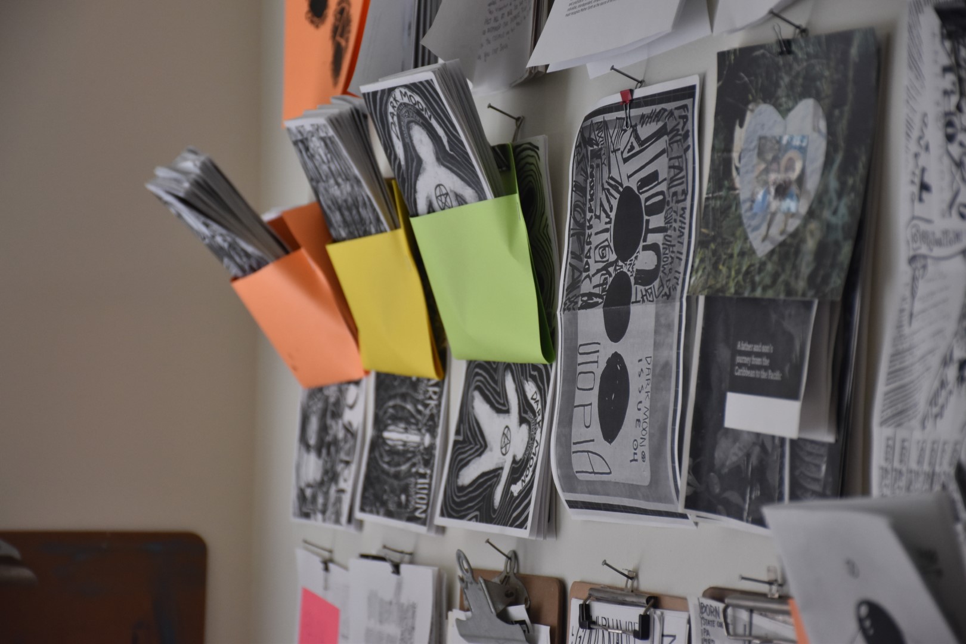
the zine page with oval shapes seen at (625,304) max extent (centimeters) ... 29.0
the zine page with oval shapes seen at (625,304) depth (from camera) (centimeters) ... 86.1
